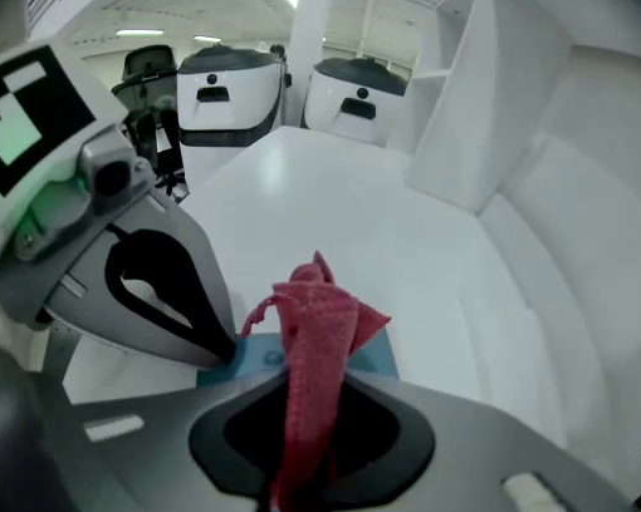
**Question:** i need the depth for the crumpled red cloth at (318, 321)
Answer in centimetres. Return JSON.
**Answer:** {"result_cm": 8.6}

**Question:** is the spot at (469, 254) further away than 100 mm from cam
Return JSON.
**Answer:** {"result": true}

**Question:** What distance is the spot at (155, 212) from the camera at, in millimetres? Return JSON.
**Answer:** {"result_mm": 83}

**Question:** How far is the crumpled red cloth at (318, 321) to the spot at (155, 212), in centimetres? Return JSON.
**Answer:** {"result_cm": 10.5}

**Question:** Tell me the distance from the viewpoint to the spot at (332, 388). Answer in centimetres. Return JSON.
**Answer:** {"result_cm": 7.4}

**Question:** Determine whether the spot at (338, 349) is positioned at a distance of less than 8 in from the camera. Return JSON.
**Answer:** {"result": true}

